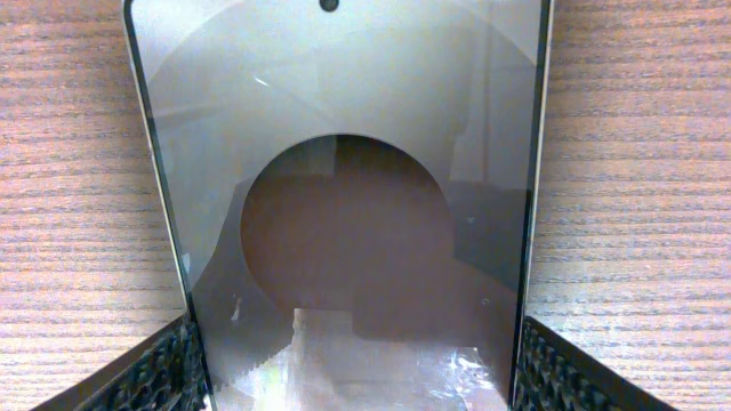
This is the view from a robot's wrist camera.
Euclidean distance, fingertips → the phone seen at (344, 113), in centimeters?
about 5.7 centimeters

